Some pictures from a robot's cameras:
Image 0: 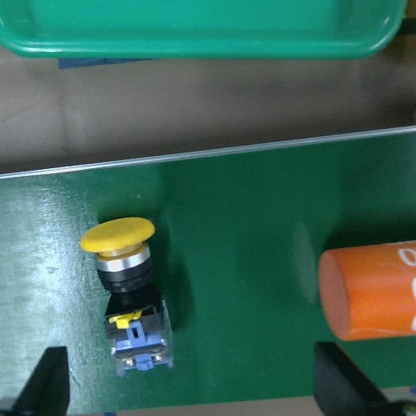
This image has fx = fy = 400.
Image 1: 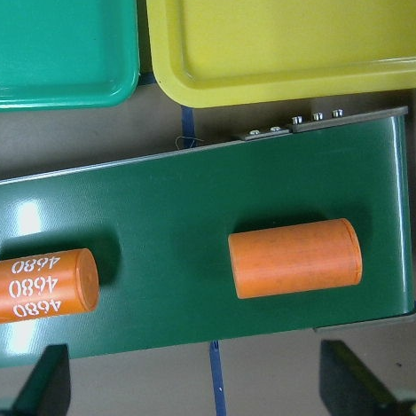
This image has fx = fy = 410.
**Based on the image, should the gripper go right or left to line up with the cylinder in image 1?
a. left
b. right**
b.

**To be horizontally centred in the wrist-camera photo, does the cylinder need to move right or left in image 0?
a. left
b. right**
a.

